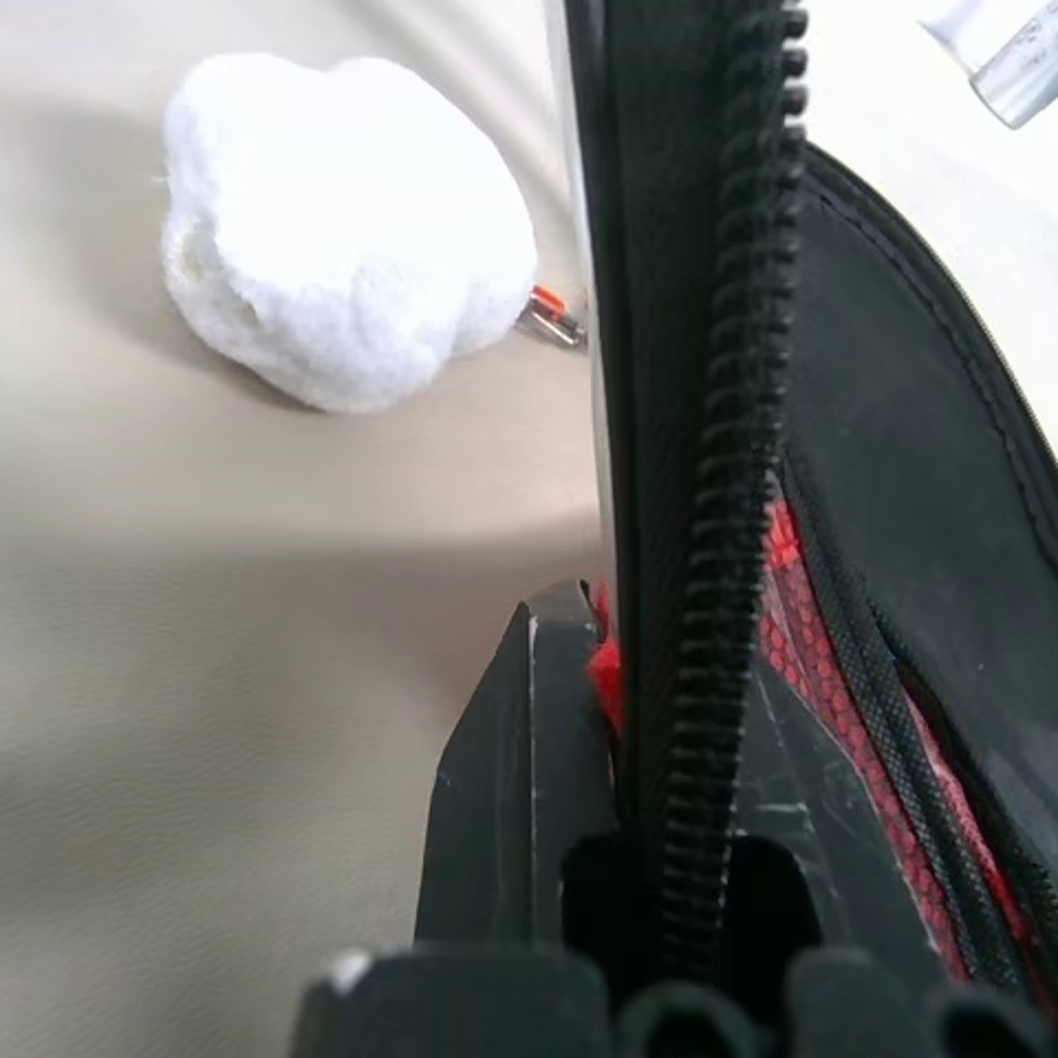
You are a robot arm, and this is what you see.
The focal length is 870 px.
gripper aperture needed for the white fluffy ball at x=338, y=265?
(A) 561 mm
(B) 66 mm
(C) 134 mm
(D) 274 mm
(B)
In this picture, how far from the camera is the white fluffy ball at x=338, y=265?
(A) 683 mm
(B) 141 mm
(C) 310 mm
(B)
